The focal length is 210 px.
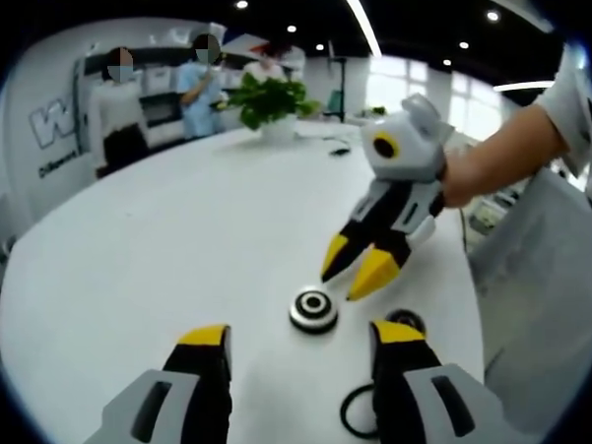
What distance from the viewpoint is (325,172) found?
50.0 cm

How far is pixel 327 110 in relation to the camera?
6.017 feet

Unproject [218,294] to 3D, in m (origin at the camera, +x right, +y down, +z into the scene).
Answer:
(-0.078, 0.072, 0.190)

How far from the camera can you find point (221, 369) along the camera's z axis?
0.07 m

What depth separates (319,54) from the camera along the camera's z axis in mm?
3755

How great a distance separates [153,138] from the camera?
5.785 ft

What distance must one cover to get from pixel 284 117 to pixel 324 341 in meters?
0.76

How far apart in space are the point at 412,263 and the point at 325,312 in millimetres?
141

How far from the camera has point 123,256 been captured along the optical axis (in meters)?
0.23

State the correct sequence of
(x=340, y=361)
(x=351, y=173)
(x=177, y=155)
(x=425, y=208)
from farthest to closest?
(x=177, y=155)
(x=351, y=173)
(x=425, y=208)
(x=340, y=361)

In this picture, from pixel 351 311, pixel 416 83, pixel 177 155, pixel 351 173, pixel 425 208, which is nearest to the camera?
pixel 425 208

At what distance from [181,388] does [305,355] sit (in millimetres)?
114

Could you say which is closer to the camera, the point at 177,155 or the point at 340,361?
the point at 340,361

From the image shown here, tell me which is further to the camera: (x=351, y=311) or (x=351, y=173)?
(x=351, y=173)

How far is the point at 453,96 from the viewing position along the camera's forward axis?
290.5 centimetres

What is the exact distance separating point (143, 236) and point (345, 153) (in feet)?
2.08

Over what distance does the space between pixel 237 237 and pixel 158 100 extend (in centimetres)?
262.8

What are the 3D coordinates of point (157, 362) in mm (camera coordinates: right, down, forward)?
(-118, 117, 117)

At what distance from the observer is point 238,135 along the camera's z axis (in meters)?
1.10

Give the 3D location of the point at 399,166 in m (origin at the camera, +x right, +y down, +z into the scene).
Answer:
(0.098, -0.053, 0.178)

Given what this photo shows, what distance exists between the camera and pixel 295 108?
732 mm

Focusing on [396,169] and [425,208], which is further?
[396,169]

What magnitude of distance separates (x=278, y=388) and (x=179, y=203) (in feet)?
1.20
